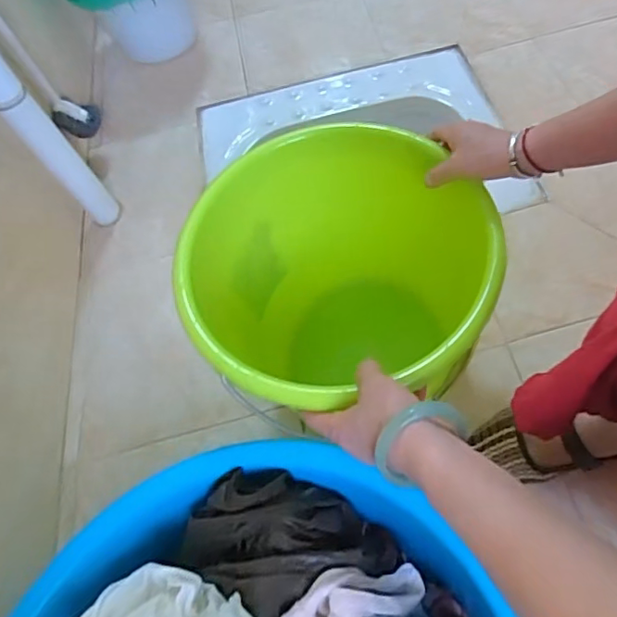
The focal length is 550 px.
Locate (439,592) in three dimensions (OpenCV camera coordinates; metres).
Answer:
(0.134, 0.269, 0.594)

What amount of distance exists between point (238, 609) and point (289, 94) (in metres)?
0.842

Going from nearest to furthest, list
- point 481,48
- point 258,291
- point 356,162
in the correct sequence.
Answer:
1. point 356,162
2. point 258,291
3. point 481,48

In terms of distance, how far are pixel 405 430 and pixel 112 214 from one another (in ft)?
2.454

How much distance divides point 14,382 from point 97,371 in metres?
0.155

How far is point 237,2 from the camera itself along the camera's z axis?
46.90 inches

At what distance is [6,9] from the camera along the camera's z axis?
100.9 cm

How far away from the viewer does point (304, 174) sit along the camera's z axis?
62.9 cm

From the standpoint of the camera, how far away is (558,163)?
1.501ft

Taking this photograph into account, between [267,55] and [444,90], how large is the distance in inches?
16.06

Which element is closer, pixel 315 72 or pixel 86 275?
pixel 86 275

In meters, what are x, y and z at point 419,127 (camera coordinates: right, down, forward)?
(0.223, -0.366, 1.040)

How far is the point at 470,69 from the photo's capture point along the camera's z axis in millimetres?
1002

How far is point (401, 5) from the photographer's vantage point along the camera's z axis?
1104 millimetres

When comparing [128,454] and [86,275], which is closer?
[128,454]

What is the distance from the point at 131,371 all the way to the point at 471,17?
945 millimetres

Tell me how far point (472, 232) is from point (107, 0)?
30.43 inches

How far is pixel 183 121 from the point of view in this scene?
3.520ft

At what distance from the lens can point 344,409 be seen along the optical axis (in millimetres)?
465

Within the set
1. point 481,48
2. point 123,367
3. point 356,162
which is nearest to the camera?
point 356,162

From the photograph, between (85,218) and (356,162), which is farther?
(85,218)

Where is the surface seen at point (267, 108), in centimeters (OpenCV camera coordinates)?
(-8.0, -39.8, 104.5)

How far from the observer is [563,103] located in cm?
94.1
